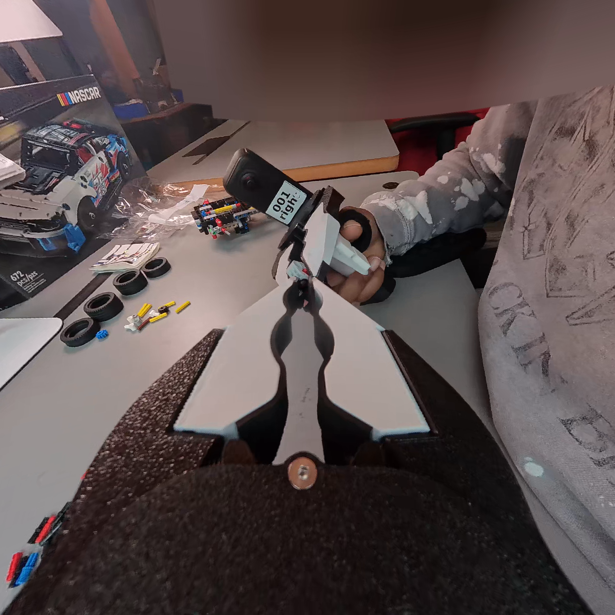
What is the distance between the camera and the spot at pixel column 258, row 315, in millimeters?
104 mm or so.

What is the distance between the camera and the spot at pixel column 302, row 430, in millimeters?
228 mm or so.

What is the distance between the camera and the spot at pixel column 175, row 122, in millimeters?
2834 mm or so.

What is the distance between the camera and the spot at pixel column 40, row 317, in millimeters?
410 mm or so.

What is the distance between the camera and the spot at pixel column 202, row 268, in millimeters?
439 mm or so.

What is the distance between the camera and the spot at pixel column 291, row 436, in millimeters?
226 mm or so.

